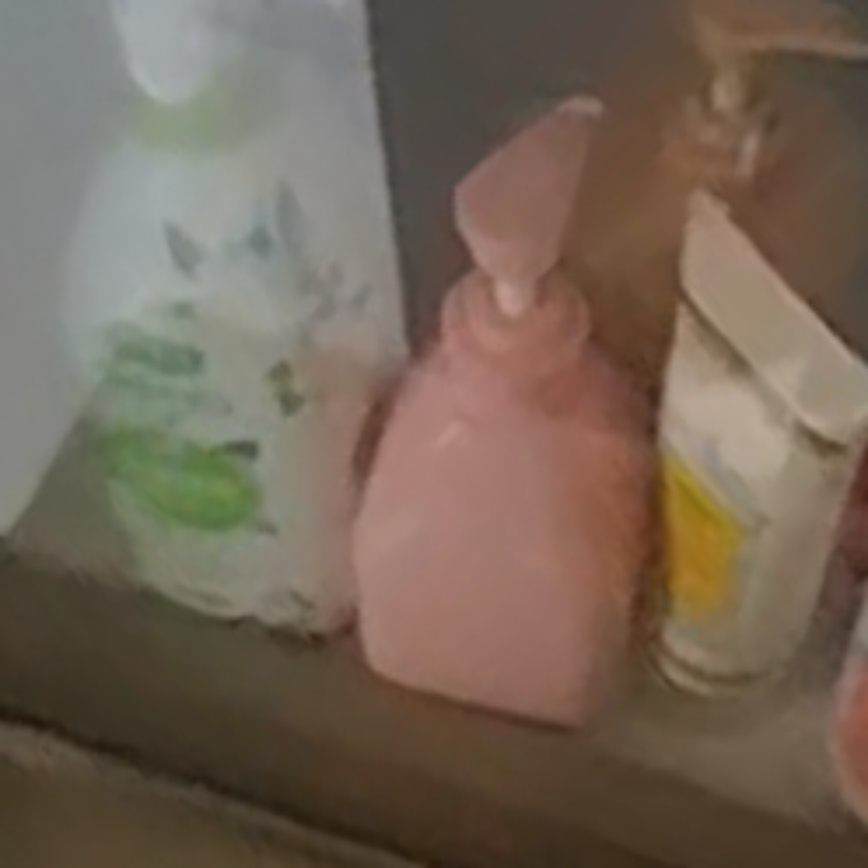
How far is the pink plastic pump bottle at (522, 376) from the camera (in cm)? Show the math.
Edge pixels: (585, 98), (472, 708)
Actual size ~ 13.3 cm
Apparent size = sqrt((585 - 472)**2 + (708 - 98)**2) = 620 px
Focal length ~ 2430 px
Depth = focal length * actual size / apparent size = 2430 * 13.3 / 620 = 52.1 cm
